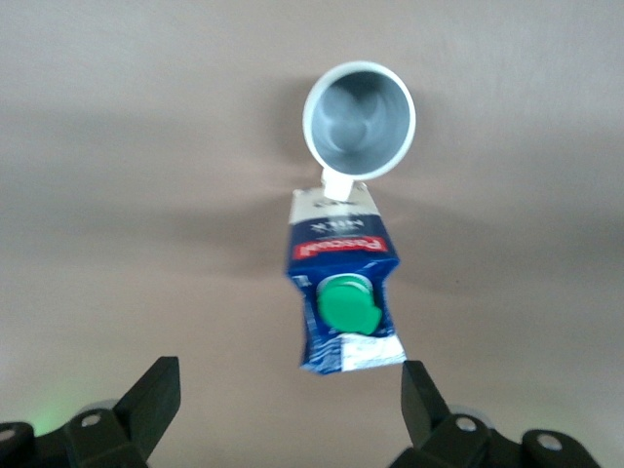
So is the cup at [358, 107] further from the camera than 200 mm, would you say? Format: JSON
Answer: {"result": true}
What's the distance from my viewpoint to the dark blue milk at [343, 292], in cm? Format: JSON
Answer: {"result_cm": 22.5}
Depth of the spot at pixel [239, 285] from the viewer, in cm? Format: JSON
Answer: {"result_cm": 43.0}
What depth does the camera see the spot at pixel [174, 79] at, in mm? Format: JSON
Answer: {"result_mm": 351}
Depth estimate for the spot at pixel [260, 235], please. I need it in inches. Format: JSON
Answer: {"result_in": 16.1}
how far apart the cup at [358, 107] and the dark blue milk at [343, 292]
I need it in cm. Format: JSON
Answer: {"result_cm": 20.2}
